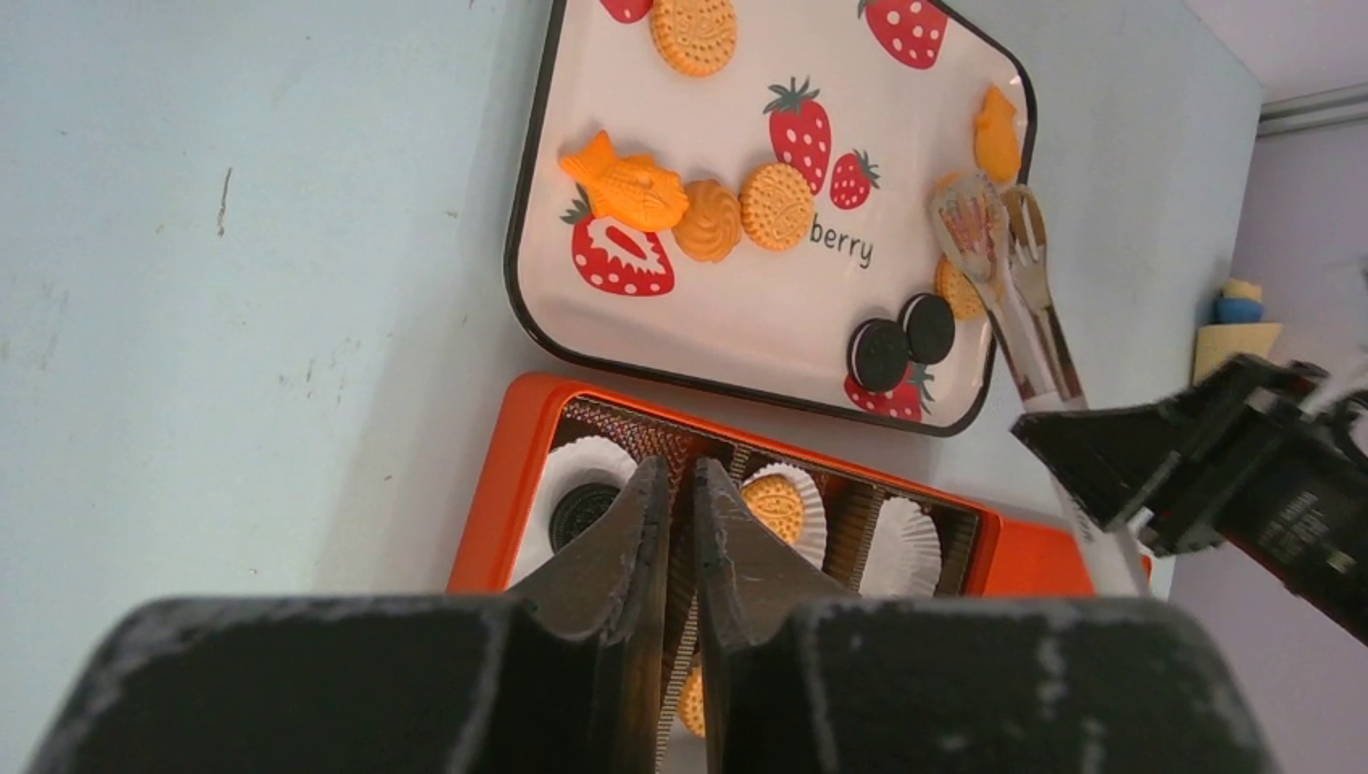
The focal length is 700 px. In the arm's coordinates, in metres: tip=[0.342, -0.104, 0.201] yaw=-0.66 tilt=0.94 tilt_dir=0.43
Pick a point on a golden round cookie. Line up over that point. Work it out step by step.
Golden round cookie: pixel (696, 57)
Going straight down, the gripper lands at: (456, 402)
Offset right in the image ≈ 0.117 m
Offset up in the image ≈ 0.166 m
Image right, in the arm's axes = (cos(yaw), sin(yaw)) = (cos(-0.66), sin(-0.66)) = (0.790, -0.613)
Image up, in the arm's axes = (-sin(yaw), cos(yaw)) = (0.613, 0.790)
Move = offset right × image right + offset up × image up = 0.117 × (0.790, -0.613) + 0.166 × (0.613, 0.790) = (0.194, 0.059) m
New position = tip + move = (0.342, -0.104) + (0.194, 0.059) = (0.536, -0.045) m
Distance to move = √(0.194² + 0.059²) = 0.203 m
Lined up before the move (within 0.02 m)? 0.203 ≥ 0.02, so no
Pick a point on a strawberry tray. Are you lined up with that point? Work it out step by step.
Strawberry tray: pixel (847, 89)
Going straight down, the gripper lands at: (456, 402)
Offset right in the image ≈ 0.230 m
Offset up in the image ≈ 0.173 m
Image right, in the arm's axes = (cos(yaw), sin(yaw)) = (cos(-0.66), sin(-0.66)) = (0.790, -0.613)
Image up, in the arm's axes = (-sin(yaw), cos(yaw)) = (0.613, 0.790)
Move = offset right × image right + offset up × image up = 0.230 × (0.790, -0.613) + 0.173 × (0.613, 0.790) = (0.288, -0.004) m
New position = tip + move = (0.342, -0.104) + (0.288, -0.004) = (0.630, -0.108) m
Distance to move = √(0.288² + (-0.004)²) = 0.288 m
Lined up (within 0.02 m)? 0.288 ≥ 0.02, so no
